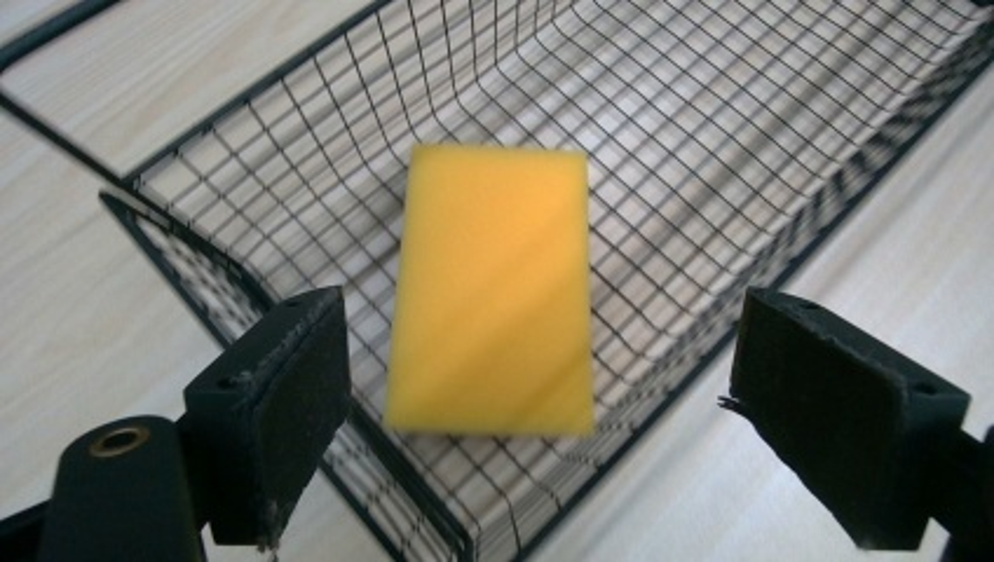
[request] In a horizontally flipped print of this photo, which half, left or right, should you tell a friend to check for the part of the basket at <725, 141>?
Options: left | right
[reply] left
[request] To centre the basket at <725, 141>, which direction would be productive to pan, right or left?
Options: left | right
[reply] right
